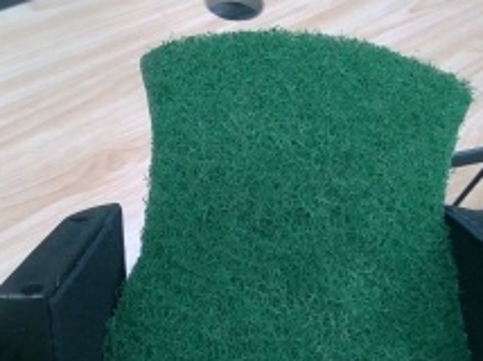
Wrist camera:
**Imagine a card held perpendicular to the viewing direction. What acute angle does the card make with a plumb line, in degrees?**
54

